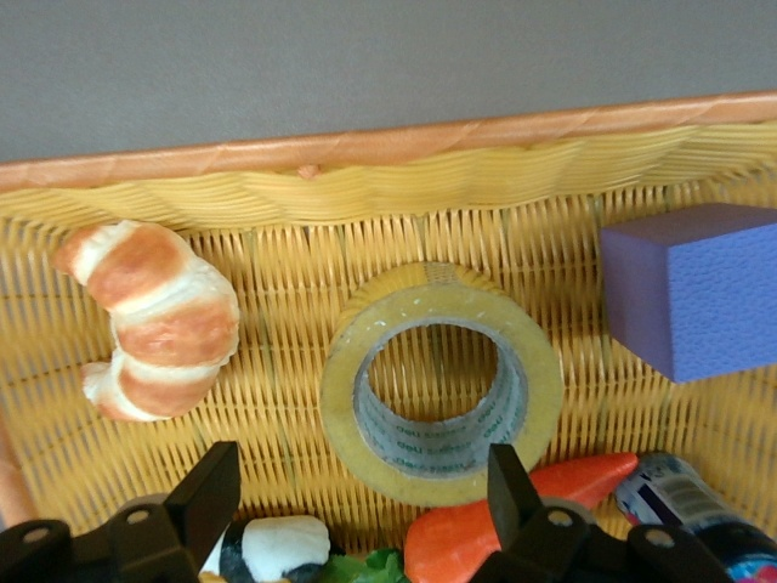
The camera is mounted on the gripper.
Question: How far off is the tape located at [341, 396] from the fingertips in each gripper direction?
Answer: left by 1.2 centimeters / up by 1.3 centimeters / forward by 4.8 centimeters

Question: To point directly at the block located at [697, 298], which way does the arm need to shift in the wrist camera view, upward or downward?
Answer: up

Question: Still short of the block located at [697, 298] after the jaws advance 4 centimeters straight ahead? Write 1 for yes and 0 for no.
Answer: 0

